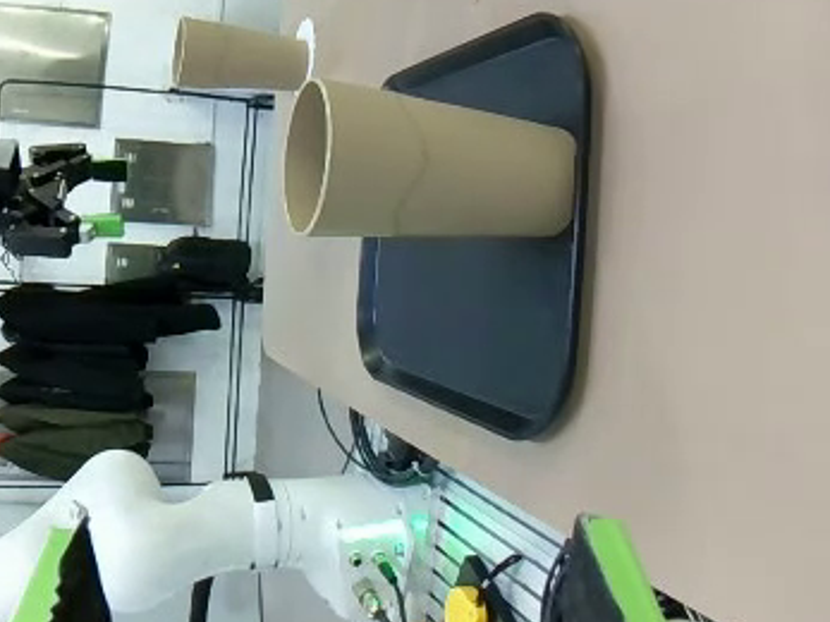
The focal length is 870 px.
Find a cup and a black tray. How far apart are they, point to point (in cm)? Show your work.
Cup: at (383, 163), depth ≈ 43.1 cm
Black tray: at (467, 319), depth ≈ 61.3 cm
Difference across the image ≈ 11.2 cm
Depth difference = 61.3 − 43.1 = 18.2 cm
Straight-line distance = √(difference across the image² + depth difference²) = √(11.2² + 18.2²) = 21.4 cm
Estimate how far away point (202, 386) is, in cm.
426.6
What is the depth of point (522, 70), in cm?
54.3
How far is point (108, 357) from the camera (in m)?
3.924
